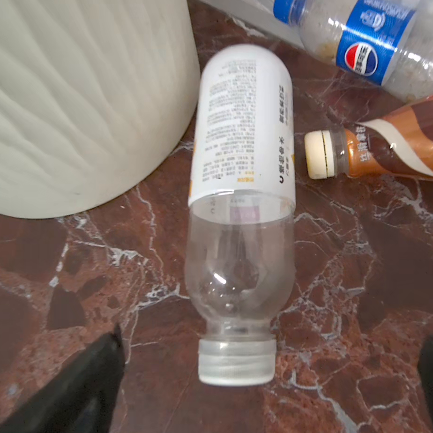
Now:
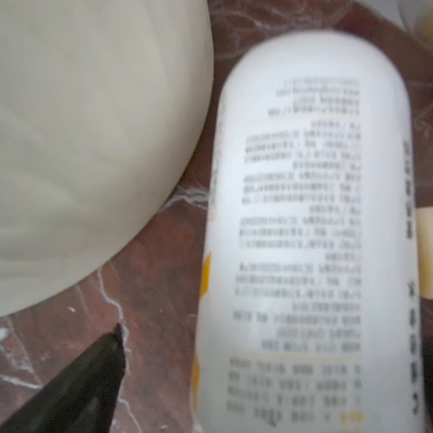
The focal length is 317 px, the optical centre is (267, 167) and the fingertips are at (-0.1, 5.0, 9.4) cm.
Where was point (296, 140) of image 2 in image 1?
[229, 83]
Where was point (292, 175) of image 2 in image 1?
[227, 95]
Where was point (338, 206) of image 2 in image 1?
[246, 104]
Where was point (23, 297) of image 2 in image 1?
[92, 196]
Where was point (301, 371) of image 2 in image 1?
[230, 159]
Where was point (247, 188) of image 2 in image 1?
[210, 104]
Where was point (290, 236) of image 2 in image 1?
[226, 116]
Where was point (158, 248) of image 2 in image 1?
[170, 173]
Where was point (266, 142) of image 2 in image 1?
[218, 86]
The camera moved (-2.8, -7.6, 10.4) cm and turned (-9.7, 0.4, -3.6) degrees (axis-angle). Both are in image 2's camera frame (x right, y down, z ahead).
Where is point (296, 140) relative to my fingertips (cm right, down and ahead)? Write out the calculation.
In image 1: (229, 83)
Lens distortion: small, but non-square pixels can throw off triangulation
Estimated depth ≈ 8.2 cm
Right of the camera = (x - centre x) · depth / focal length = (296 - 267) · 8.2 / 317 = 0.8 cm
Down from the camera = (y - centre y) · depth / focal length = (140 - 167) · 8.2 / 317 = -0.7 cm
Offset = (right, down, depth) - fingertips = (0.8, -0.7, 8.2) - (-0.1, 5.0, 9.4) = (0.9, -5.7, -1.2) cm
Is that point where the fingertips would close? no
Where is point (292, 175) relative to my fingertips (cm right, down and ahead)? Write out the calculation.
In image 1: (227, 95)
Lens distortion: small, but non-square pixels can throw off triangulation
Estimated depth ≈ 8.0 cm
Right of the camera = (x - centre x) · depth / focal length = (292 - 267) · 8.0 / 317 = 0.6 cm
Down from the camera = (y - centre y) · depth / focal length = (175 - 167) · 8.0 / 317 = 0.2 cm
Offset = (right, down, depth) - fingertips = (0.6, 0.2, 8.0) - (-0.1, 5.0, 9.4) = (0.7, -4.8, -1.4) cm
Is that point where the fingertips would close? no
